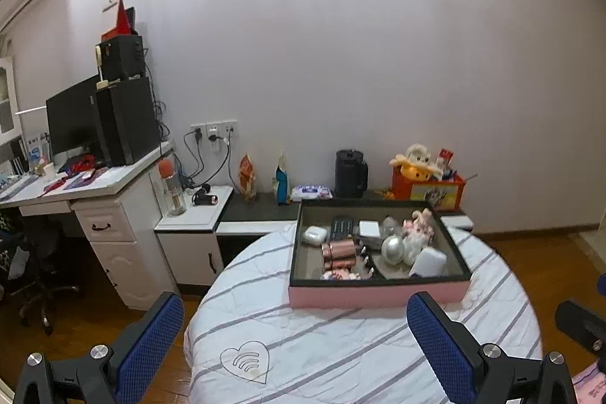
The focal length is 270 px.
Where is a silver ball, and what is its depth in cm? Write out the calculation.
Position in the image: (392, 249)
Edges: (392, 235), (392, 265)
Apparent size = 265 − 235 = 30 px
Real size ≈ 5.1 cm
Distance from the camera = focal length × real size / apparent size = 270 × 5.1 / 30 = 45.9 cm
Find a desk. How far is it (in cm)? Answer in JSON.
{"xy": [94, 186], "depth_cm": 83.7}
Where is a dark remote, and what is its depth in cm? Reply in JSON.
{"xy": [342, 227], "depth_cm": 52.7}
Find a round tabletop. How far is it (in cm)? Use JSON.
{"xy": [343, 387], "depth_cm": 27.2}
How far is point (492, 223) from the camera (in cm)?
146.2
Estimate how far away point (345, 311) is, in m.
0.38
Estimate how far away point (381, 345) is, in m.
0.32
